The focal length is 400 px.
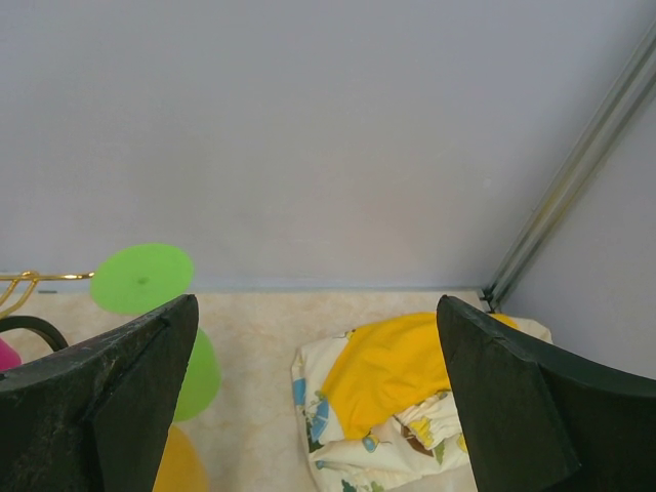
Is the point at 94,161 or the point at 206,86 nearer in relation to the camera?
the point at 206,86

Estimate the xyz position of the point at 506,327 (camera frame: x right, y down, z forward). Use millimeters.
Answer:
(49, 21, 110)

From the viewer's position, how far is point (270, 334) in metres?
0.59

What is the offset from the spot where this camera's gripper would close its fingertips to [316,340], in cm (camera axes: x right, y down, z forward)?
(-1.3, 10.9, 41.7)

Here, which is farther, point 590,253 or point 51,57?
point 590,253

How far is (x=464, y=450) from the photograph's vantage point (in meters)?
0.46

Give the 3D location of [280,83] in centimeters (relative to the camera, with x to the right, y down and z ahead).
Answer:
(-5.2, -18.1, 43.8)

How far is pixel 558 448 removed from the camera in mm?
75

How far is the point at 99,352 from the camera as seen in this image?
3.55 inches

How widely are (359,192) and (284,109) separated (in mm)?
156

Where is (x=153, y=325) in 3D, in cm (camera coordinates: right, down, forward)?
(-4.9, 2.1, 11.2)

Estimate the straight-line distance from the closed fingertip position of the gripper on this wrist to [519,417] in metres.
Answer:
0.08

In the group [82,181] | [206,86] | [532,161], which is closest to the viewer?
[206,86]

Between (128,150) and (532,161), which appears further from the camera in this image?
(532,161)

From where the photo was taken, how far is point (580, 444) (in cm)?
6.8

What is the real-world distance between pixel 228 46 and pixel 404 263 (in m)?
0.42

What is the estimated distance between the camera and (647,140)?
45.4 cm

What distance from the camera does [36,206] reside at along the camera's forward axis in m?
0.52

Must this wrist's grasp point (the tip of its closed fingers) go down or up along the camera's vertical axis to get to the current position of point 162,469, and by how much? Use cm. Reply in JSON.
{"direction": "down", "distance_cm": 13.9}

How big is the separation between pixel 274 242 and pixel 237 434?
0.27 metres

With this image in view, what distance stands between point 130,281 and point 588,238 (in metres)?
0.55

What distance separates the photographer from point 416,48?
1.395 feet

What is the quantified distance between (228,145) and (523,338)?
445 mm

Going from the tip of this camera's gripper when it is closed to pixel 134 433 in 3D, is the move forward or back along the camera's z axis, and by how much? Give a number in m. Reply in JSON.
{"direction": "back", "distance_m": 0.049}

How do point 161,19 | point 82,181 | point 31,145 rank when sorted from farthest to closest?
point 82,181
point 31,145
point 161,19

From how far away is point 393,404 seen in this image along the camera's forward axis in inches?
19.00

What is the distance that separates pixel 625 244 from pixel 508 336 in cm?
49.3
